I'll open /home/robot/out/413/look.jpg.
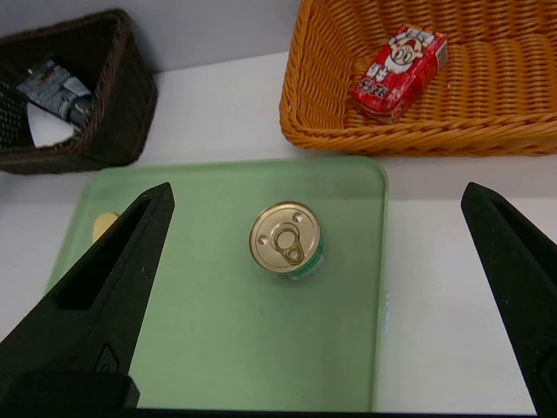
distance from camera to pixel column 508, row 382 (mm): 265
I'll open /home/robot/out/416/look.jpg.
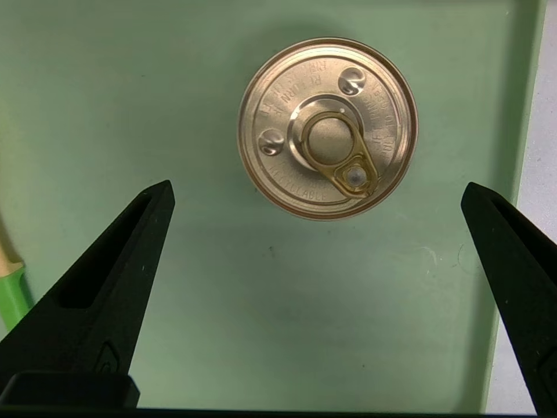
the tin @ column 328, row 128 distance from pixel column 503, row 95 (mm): 90
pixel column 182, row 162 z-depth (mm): 192
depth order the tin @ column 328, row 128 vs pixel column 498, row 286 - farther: tin @ column 328, row 128
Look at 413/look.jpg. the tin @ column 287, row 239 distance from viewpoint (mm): 330
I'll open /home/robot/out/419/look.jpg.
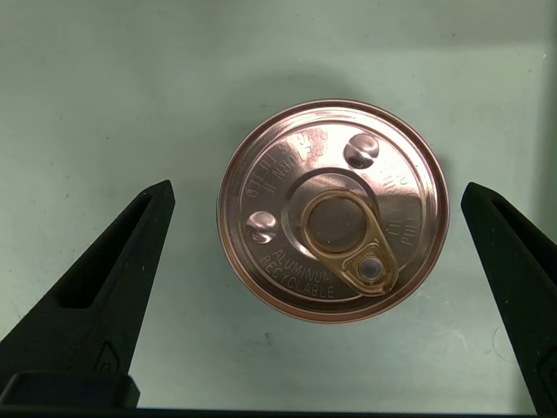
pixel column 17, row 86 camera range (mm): 155
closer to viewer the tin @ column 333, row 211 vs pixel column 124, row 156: tin @ column 333, row 211
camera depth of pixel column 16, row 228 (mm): 166
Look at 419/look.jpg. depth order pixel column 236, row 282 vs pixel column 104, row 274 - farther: pixel column 236, row 282
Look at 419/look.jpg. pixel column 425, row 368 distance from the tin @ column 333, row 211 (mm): 95
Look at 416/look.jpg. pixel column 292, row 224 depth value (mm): 194
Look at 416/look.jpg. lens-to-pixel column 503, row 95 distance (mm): 171
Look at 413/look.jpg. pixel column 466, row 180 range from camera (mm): 347
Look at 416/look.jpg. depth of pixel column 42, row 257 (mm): 209
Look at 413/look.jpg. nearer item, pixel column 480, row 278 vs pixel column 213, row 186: pixel column 480, row 278
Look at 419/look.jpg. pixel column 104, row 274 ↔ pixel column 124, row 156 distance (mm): 79
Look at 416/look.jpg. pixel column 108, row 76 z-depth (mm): 187
